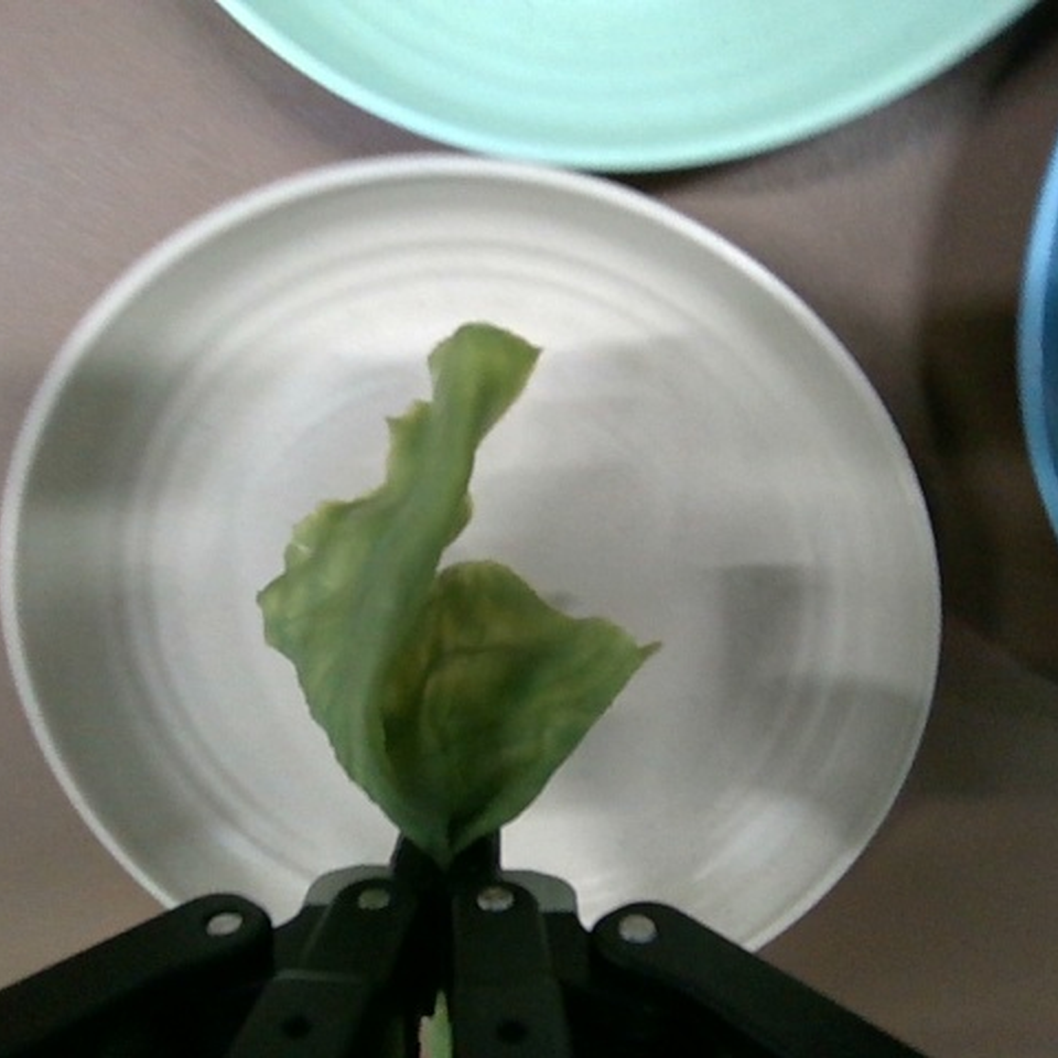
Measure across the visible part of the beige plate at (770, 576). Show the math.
Physical size ≈ 19.0 cm
Edges: (2, 512), (937, 577)
Size in the image = √((937 - 2)² + (577 - 512)²) = 937 px
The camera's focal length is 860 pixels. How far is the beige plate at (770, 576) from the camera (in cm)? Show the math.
Depth = focal length · physical size / size in the image = 860 · 19.0 / 937 = 17.4 cm
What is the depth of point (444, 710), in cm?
12.8
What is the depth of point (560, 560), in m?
0.19
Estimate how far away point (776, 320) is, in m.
0.16
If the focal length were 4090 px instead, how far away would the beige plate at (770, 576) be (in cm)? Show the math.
Depth = focal length · physical size / size in the image = 4090 · 19.0 / 937 = 82.9 cm
